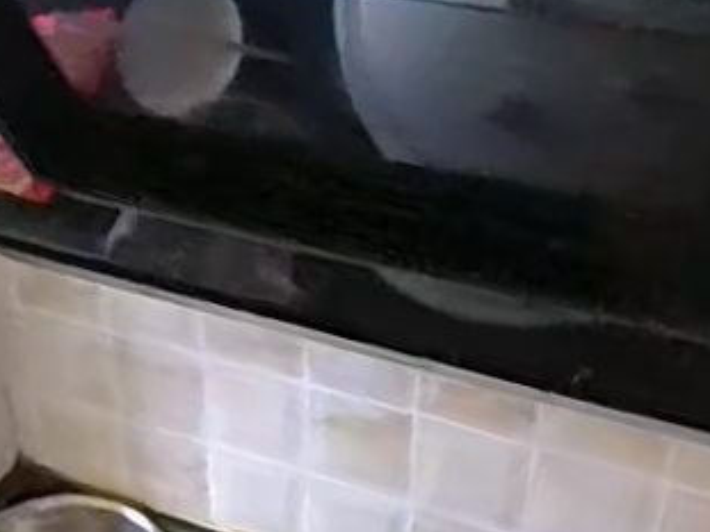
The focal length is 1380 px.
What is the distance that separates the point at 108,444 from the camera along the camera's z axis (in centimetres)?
102.6

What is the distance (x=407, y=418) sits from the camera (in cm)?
86.5

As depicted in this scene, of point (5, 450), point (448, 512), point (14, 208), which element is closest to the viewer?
point (448, 512)

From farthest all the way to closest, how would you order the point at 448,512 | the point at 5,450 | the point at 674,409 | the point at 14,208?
the point at 14,208 > the point at 5,450 > the point at 448,512 > the point at 674,409

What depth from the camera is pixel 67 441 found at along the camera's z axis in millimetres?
1028

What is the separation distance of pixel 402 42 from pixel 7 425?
399 mm

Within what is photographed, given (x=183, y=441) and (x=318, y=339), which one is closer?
(x=318, y=339)

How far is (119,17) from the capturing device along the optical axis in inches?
48.20

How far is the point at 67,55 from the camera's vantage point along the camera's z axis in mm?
1192

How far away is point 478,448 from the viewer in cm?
84.7

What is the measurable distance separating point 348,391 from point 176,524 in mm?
212

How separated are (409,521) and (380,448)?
5.6cm

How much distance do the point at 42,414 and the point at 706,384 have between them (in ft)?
1.611

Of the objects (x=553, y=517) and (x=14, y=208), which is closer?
(x=553, y=517)

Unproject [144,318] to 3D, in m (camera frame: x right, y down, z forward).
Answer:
(-0.141, 0.035, 0.923)

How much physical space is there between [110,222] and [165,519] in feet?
0.759

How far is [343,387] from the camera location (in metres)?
0.875

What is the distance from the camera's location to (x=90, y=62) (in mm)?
1210

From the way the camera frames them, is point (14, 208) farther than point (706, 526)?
Yes

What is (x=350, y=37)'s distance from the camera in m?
0.875

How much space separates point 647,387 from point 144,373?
1.121ft

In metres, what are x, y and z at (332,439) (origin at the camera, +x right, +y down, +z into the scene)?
(-0.015, 0.113, 0.899)

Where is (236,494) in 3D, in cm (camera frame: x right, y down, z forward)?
(-8.2, 16.0, 95.7)
